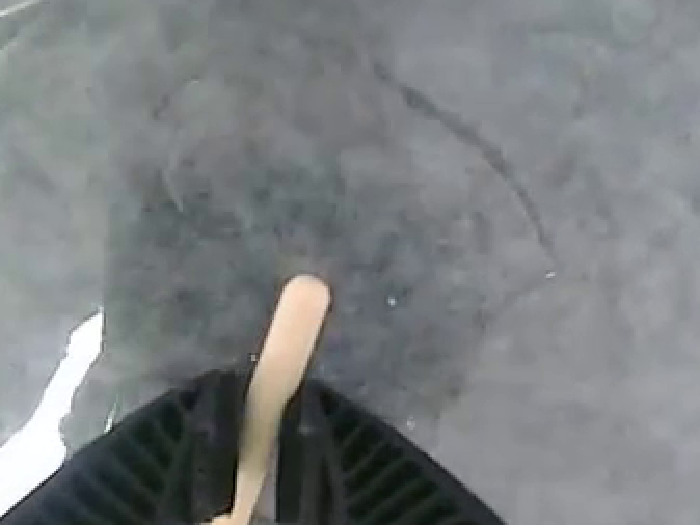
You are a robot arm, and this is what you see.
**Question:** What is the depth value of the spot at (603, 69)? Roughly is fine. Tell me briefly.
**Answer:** The depth is 0.11 metres.

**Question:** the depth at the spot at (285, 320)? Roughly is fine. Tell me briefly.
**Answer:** 0.12 metres from the camera.

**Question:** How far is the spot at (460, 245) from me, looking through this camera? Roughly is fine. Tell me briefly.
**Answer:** Estimated at 0.12 metres.

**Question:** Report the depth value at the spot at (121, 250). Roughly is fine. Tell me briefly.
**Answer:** I'd estimate 0.12 metres.

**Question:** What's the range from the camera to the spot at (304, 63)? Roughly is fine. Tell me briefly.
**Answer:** Estimated at 0.11 metres.

